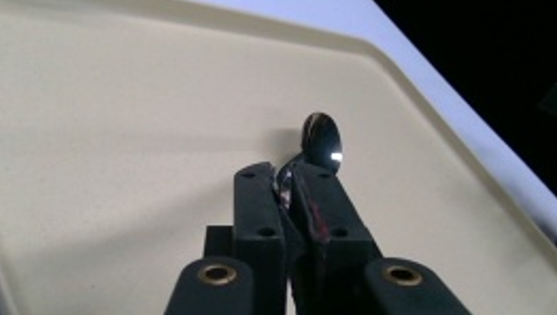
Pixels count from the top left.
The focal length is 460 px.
Prompt: Distance of the spoon bowl at pixel <322, 139> relative to the spot at <109, 218>?
1: 8 in
2: 5 in
Response: 2

Prompt: How far apart are the spot at <5, 120> and the spot at <141, 9> in real space, point to point?
1: 2 in
2: 8 in
3: 15 in
4: 4 in
Response: 4

Prompt: Please report the distance between the lens and the spoon bowl at pixel <322, 139>.
1: 9 in
2: 16 in
Response: 1

